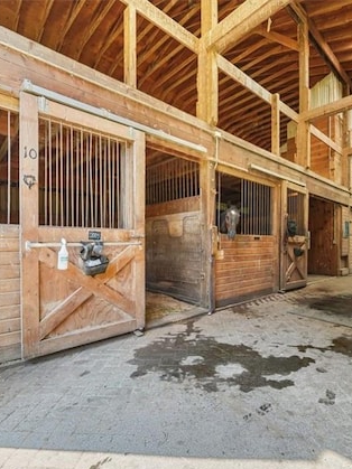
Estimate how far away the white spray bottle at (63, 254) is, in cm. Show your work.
Opposite edges: (63, 238), (62, 270)
Physical span ≈ 31.4 cm
Apparent span = sqrt((63 - 62)^2 + (270 - 238)^2) = 32 px
Focal length ≈ 260 px
Distance = focal length * physical span / apparent span = 260 * 31.4 / 32 = 255.1 cm
